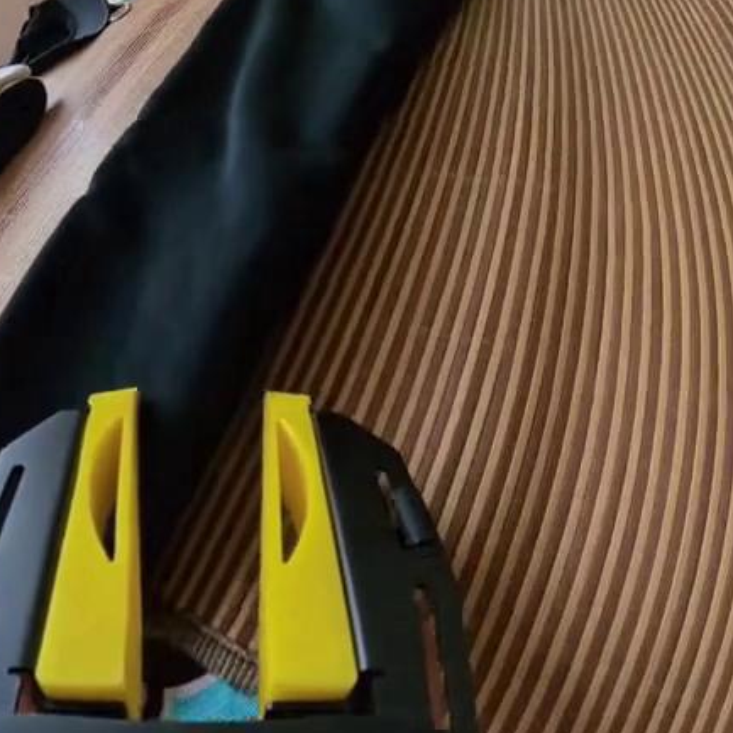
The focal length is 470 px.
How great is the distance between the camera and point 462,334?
18.5 cm

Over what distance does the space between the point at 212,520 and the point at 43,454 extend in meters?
0.10

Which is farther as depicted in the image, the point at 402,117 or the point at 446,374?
the point at 402,117

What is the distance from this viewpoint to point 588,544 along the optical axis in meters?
0.14

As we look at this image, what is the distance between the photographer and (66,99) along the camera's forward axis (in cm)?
50.7

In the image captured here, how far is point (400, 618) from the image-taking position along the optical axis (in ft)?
0.23

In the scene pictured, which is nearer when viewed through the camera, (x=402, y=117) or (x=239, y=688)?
(x=239, y=688)

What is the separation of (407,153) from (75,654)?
0.826ft

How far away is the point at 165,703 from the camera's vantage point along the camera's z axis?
13.6 cm

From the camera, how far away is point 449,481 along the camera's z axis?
6.31 inches

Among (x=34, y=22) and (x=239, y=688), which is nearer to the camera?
(x=239, y=688)

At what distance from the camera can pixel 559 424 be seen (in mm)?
164

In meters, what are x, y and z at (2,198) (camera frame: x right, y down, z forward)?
(-0.400, -0.210, 0.419)

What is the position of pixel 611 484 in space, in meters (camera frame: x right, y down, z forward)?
(0.084, 0.036, 0.152)

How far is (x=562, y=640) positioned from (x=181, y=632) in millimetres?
130

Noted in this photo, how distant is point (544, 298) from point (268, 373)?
11.4 centimetres

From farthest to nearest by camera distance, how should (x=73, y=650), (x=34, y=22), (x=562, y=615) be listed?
(x=34, y=22) > (x=562, y=615) > (x=73, y=650)

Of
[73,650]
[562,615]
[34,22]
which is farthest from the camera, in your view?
[34,22]

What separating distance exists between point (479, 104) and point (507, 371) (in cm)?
16.1

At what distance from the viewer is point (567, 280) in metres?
0.19

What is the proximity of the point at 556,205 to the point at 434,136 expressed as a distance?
3.07 inches

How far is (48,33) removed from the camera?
0.64 m

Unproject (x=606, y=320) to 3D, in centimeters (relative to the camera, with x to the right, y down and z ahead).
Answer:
(9.2, -1.8, 17.6)
